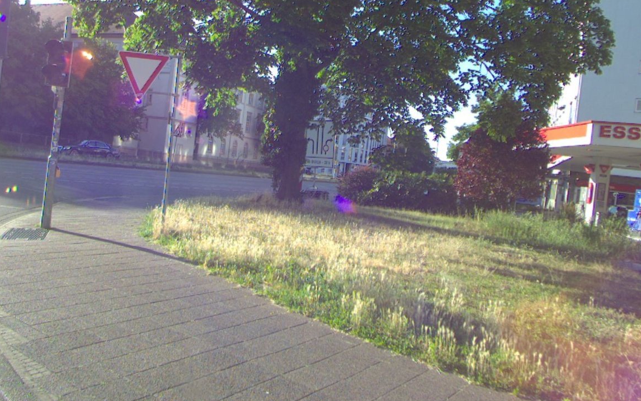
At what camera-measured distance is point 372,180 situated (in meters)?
22.6

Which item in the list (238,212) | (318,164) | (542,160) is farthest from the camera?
(318,164)

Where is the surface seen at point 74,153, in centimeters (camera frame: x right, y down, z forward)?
(-1672, -302, 3517)

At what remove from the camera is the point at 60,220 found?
1002 centimetres

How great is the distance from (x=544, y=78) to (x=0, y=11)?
23.8 metres

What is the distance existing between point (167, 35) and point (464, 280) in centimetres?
669

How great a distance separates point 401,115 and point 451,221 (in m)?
7.10

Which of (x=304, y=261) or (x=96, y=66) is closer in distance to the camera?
(x=304, y=261)

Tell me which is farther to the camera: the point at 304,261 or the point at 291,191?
the point at 291,191

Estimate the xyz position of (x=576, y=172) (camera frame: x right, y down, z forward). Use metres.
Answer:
(19.73, -2.22, 46.25)

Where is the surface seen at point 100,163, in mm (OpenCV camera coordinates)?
(-12652, -2014, 30121)

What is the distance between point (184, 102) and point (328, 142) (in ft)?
140

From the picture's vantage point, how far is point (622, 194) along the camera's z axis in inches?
2018

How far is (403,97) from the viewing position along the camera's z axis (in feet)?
37.2

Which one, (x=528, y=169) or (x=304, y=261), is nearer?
(x=304, y=261)

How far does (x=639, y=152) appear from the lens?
82.4 feet

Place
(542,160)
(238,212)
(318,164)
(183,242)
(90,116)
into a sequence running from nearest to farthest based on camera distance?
(183,242)
(238,212)
(542,160)
(318,164)
(90,116)

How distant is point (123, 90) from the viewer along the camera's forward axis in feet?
167

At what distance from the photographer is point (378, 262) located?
7860 millimetres

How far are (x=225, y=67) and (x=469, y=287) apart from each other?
5892 mm

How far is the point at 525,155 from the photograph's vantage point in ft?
55.9

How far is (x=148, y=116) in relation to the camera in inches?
2361

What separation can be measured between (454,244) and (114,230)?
263 inches
